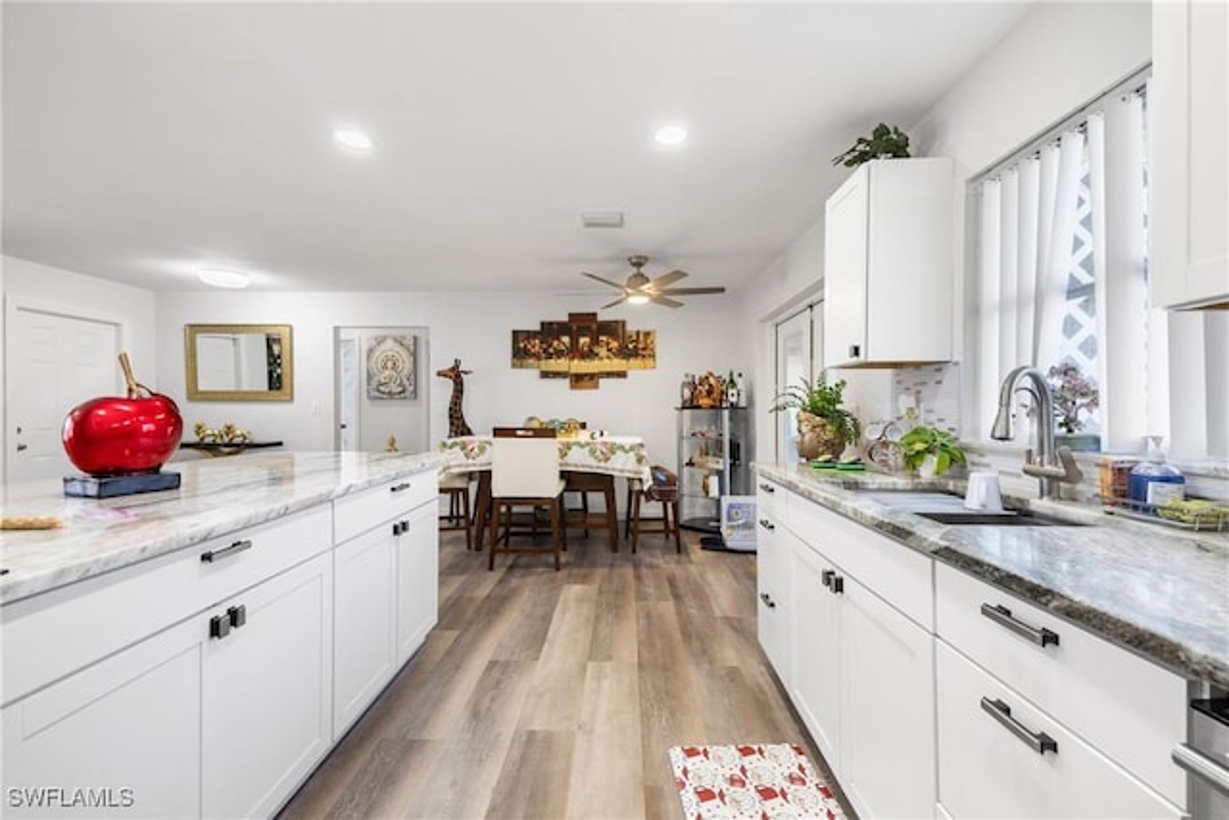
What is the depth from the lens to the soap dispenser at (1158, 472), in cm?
116.0
